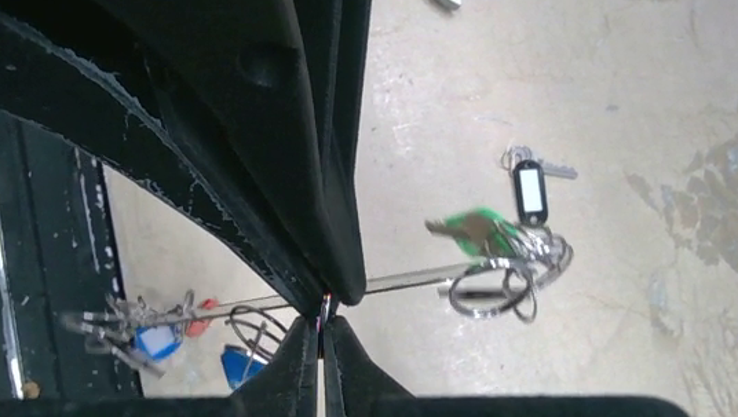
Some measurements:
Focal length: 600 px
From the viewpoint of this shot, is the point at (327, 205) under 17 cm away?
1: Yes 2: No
1: Yes
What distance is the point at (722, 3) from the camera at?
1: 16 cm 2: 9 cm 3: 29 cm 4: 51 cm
4: 51 cm
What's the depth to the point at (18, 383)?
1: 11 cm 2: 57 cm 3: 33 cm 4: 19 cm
3: 33 cm
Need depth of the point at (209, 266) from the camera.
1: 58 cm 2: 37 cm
2: 37 cm
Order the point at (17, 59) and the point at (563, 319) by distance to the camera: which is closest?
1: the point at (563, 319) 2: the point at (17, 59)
2: the point at (17, 59)
